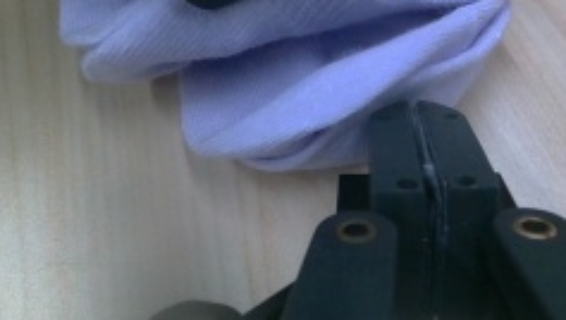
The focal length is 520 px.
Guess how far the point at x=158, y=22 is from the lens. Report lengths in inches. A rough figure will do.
approx. 4 in
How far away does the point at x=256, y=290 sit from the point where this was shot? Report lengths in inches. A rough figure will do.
approx. 4 in
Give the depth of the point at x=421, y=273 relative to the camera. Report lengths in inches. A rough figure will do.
approx. 3 in
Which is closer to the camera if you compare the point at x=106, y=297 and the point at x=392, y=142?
the point at x=392, y=142
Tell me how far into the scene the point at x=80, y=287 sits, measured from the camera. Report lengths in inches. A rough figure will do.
approx. 5 in
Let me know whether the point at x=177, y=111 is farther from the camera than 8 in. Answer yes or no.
no
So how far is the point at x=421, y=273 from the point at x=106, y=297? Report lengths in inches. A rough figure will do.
approx. 3 in
